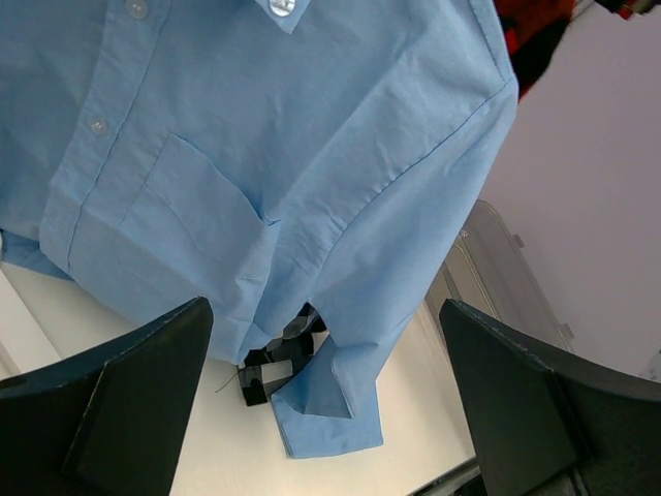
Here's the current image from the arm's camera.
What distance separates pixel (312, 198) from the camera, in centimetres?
approximately 26.2 centimetres
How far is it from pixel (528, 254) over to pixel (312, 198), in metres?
approximately 0.775 metres
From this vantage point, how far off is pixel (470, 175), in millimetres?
approximately 252 millimetres
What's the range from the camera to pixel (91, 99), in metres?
approximately 0.258 metres
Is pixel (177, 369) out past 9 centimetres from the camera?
yes
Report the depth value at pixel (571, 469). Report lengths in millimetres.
approximately 71 millimetres
